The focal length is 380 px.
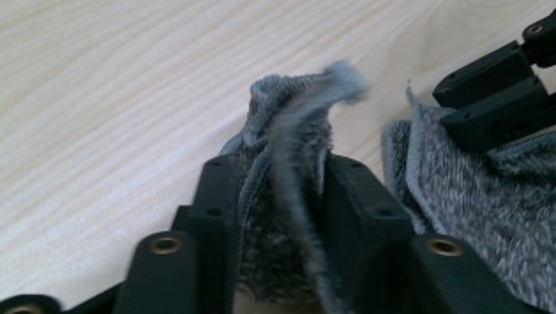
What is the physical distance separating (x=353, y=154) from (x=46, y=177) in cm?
14.8

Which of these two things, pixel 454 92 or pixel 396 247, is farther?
pixel 454 92

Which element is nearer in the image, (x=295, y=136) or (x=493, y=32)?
(x=295, y=136)

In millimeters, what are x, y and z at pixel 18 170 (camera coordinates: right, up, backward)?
(-119, -6, -165)

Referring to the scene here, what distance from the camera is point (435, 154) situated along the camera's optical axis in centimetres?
19.4

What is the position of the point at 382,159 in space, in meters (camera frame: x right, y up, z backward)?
(0.053, -0.001, -0.200)

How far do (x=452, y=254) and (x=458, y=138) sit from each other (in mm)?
139

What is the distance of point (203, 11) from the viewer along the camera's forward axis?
0.790 feet

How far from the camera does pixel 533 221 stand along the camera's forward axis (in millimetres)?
174

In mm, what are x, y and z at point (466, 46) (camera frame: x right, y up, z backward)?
(122, 72, -260)

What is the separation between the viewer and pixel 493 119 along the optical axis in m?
0.178

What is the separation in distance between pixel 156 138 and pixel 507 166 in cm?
16.9

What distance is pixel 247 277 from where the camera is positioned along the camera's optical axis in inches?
4.32

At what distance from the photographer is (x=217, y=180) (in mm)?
91

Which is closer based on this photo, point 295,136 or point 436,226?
point 295,136

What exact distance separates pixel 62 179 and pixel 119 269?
52 mm

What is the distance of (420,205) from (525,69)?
7.7cm

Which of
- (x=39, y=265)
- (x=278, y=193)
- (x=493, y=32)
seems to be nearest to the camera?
(x=278, y=193)

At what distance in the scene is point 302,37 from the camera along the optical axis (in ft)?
0.791

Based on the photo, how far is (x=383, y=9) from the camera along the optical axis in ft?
0.884

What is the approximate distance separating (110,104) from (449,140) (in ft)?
0.567

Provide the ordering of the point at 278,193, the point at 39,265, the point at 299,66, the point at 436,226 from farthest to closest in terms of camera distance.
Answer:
1. the point at 299,66
2. the point at 436,226
3. the point at 39,265
4. the point at 278,193

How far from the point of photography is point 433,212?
178mm
